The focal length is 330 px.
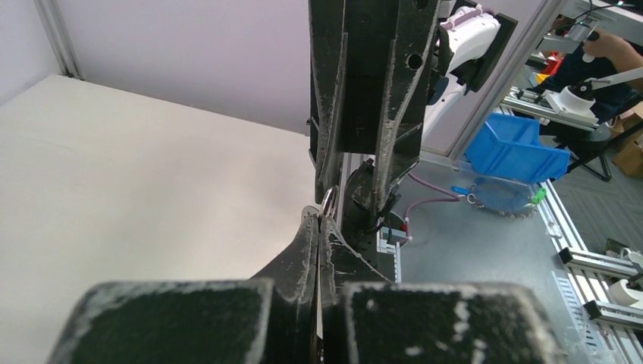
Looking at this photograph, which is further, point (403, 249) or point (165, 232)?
point (403, 249)

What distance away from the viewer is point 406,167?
0.203 metres

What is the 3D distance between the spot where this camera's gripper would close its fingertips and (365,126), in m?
0.089

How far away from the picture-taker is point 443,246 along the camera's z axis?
66.0 centimetres

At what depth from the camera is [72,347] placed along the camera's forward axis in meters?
0.030

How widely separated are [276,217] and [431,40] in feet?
1.652

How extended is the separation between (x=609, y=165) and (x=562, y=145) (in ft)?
6.399

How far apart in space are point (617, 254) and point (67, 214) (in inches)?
99.27

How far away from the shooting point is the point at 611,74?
1.145 metres

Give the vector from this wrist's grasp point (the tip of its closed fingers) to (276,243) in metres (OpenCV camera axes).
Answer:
(-0.083, 0.092, 0.441)

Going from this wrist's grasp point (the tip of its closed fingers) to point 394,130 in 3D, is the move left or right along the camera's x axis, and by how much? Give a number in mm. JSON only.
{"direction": "right", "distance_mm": 37}

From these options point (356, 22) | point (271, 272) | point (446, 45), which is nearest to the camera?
point (271, 272)

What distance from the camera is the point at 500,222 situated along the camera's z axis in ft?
2.439

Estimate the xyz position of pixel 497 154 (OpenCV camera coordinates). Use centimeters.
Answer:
(43.2, -7.1, 80.2)

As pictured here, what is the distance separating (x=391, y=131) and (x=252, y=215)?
0.498m

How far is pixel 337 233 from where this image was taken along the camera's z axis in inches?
4.67

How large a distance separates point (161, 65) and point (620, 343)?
1.129m

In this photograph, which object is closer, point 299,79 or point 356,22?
point 356,22

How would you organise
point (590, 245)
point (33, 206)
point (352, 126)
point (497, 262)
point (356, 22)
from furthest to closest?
point (590, 245)
point (497, 262)
point (33, 206)
point (352, 126)
point (356, 22)

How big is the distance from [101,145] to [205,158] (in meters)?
0.207

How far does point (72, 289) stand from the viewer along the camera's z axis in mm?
465

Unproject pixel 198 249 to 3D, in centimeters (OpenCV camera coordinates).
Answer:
(-21.2, 11.3, 55.0)

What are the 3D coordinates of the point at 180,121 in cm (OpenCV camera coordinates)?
(-33.6, -14.5, 76.5)

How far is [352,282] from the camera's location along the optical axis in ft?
0.243

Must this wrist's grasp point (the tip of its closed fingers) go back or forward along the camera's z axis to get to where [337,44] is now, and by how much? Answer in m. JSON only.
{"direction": "forward", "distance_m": 0.027}

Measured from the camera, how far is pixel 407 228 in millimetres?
666

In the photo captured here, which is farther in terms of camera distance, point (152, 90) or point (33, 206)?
point (152, 90)
